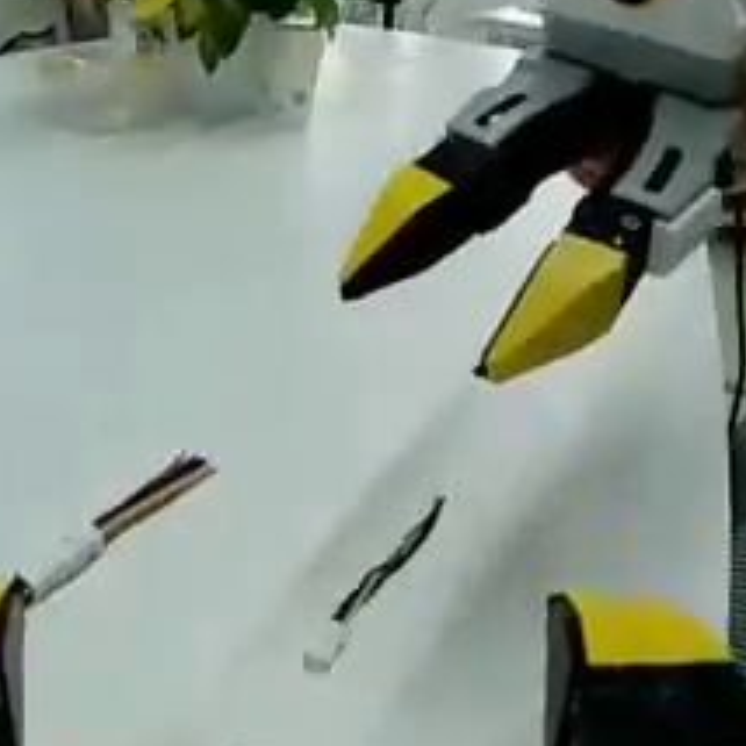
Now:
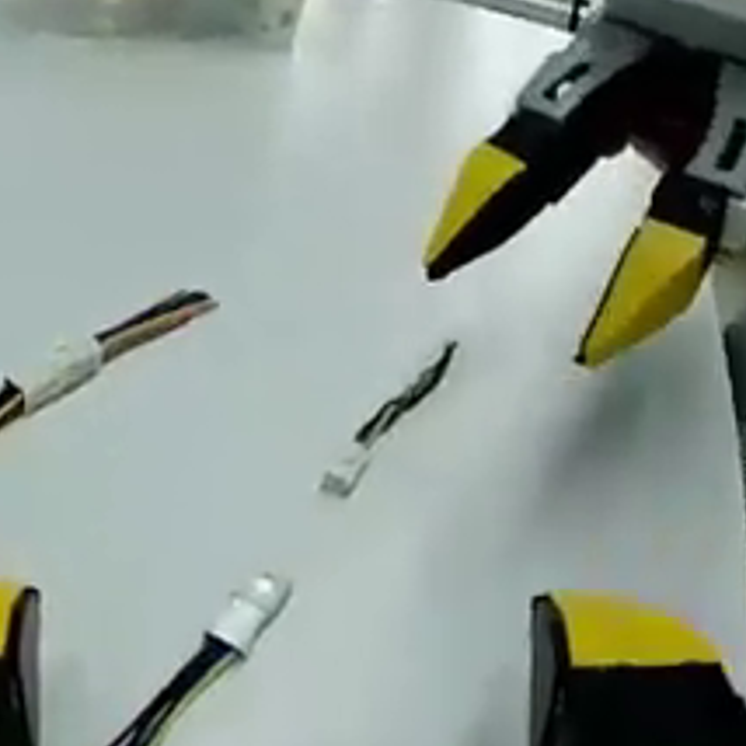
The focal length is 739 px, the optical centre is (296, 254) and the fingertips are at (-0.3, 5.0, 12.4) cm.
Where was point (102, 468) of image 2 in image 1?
[100, 658]
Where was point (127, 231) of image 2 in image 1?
[147, 346]
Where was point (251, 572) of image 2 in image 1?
out of view
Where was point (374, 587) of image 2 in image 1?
out of view
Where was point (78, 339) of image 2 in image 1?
[81, 527]
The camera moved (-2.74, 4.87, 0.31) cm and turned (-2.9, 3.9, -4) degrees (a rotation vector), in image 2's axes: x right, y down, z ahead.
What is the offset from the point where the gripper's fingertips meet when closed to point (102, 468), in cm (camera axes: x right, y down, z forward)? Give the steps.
In image 1: (100, 658)
Lens distortion: too large to triangulate
Estimated depth ≈ 19.4 cm
Right of the camera ≈ -5.4 cm
Down from the camera ≈ 6.0 cm
From the fingertips = (right, down, depth) − fingertips = (-5.4, 6.0, 19.4) − (-0.3, 5.0, 12.4) = (-5.1, 1.0, 7.0) cm
Is that point where the fingertips would close? no
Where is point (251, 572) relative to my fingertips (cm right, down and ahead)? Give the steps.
In image 1: out of view, so can't triangulate
Estimated depth ≈ 17.0 cm
Right of the camera ≈ -1.1 cm
Down from the camera ≈ 7.9 cm
From the fingertips = (right, down, depth) − fingertips = (-1.1, 7.9, 17.0) − (-0.3, 5.0, 12.4) = (-0.8, 2.9, 4.6) cm
Is that point where the fingertips would close? no
